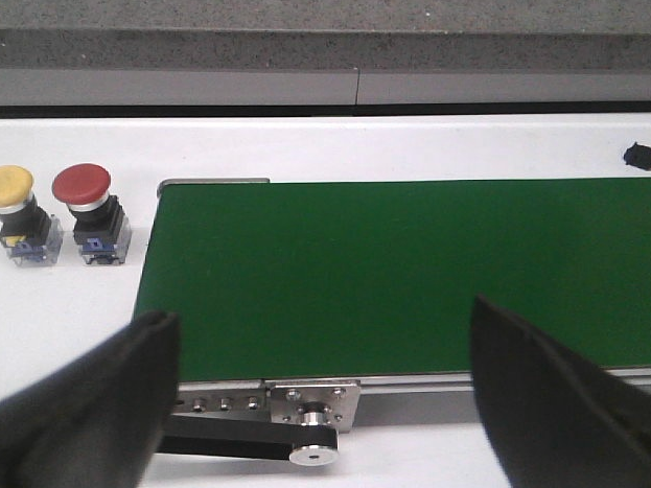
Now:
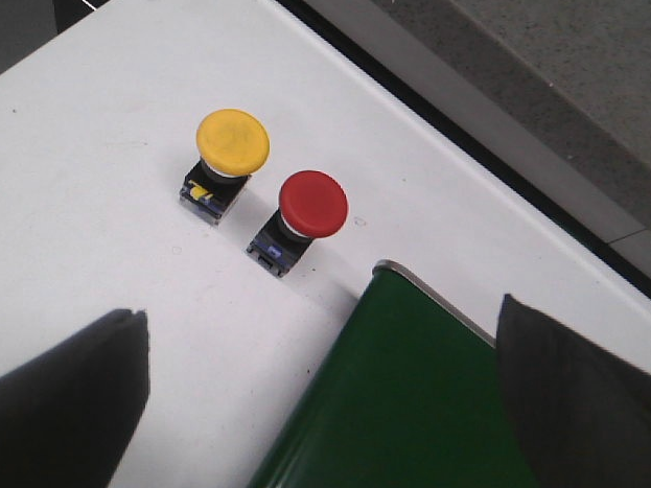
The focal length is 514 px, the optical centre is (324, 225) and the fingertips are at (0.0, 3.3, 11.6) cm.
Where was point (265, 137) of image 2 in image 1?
[23, 169]
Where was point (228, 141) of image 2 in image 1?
out of view
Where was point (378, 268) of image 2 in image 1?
[160, 190]
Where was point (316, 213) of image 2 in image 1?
[84, 186]
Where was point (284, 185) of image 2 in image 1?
[53, 185]
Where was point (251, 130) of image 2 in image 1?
[10, 171]
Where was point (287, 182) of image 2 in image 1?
[54, 183]
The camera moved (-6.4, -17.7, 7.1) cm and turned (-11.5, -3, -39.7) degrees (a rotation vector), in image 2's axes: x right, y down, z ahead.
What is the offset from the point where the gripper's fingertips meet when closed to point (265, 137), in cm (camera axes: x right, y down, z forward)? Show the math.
Match in image 1: (23, 169)
Lens distortion: small
Without the rotation = (23, 169) rotated by (11.5, 3, 39.7) degrees = (179, -113)
Shift in y = -113 - 137 = -250 px
Pixels from centre = -113 - 225 = -338 px
Depth = (focal length · move down - pixels from centre · move ahead) / shift = (514 · (-17.7) - (-338) · 7.1) / (-250) = (-9097.8 - (-2399.8)) / (-250) = -6698 / (-250) = 26.8 cm
Right of the camera = (x - centre x) · depth / focal length = (265 - 324) · 26.8 / 514 = -3.1 cm
Down from the camera = (y - centre y) · depth / focal length = (137 - 225) · 26.8 / 514 = -4.6 cm
From the fingertips = (right, down, depth) - fingertips = (-3.1, -4.6, 26.8) - (0.0, 3.3, 11.6) = (-3.1, -7.9, 15.2) cm
If I closed now, would that point be between the fingertips? no
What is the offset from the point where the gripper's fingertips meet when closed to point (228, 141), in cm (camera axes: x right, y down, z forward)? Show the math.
Match in image 1: out of view, so can't triangulate
Depth ≈ 26.6 cm
Right of the camera = (x - centre x) · depth / focal length = (228 - 324) · 26.6 / 514 = -5.0 cm
Down from the camera = (y - centre y) · depth / focal length = (141 - 225) · 26.6 / 514 = -4.3 cm
From the fingertips = (right, down, depth) - fingertips = (-5.0, -4.3, 26.6) - (0.0, 3.3, 11.6) = (-5.0, -7.6, 15.0) cm
If I closed now, would that point be between the fingertips? no
